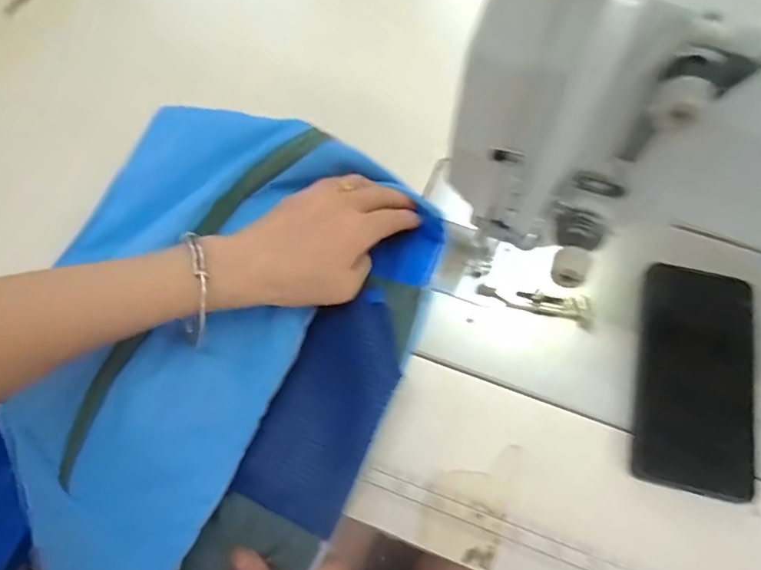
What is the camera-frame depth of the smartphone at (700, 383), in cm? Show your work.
Edges: (703, 271), (691, 493)
Actual size across the line of sight ≈ 15.4 cm
Size in the image = √((703 − 691)² + (493 − 271)²) = 222 px
Focal length ≈ 480 px
Depth = focal length × actual size ÷ size in the image = 480 × 15.4 ÷ 222 = 33.3 cm
